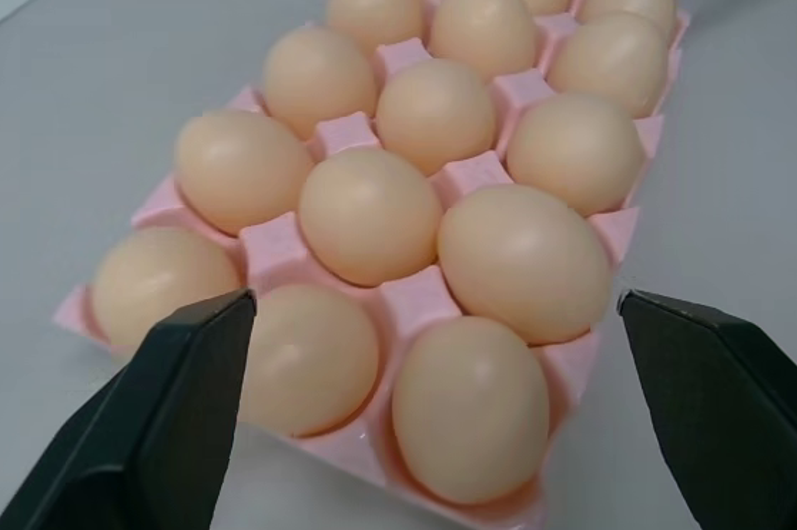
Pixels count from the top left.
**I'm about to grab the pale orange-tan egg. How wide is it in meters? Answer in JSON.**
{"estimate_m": 0.036}

